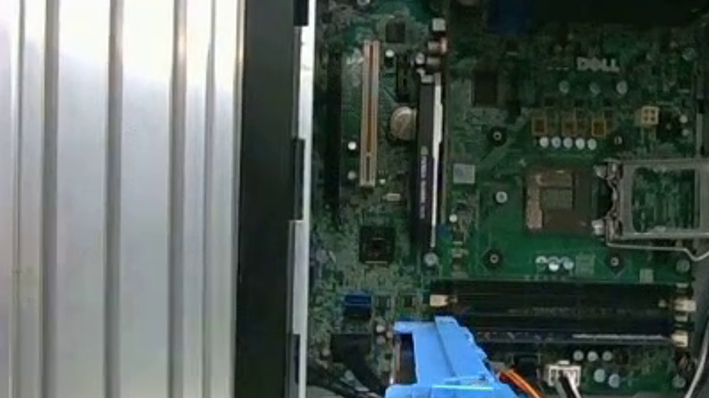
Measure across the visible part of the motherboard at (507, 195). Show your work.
Real span ≈ 19.8 cm
Edges: (496, 360), (519, 34)
Span in pixels = sqrt((519 - 496)^2 + (360 - 34)^2) = 327 px
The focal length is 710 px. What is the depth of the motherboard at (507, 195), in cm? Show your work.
Distance from the camera = focal length * real span / span in pixels = 710 * 19.8 / 327 = 43.0 cm
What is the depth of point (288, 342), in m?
0.27
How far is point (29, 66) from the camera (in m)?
0.44
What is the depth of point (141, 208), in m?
0.44
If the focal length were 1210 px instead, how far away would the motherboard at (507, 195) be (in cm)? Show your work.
Distance from the camera = focal length * real span / span in pixels = 1210 * 19.8 / 327 = 73.3 cm
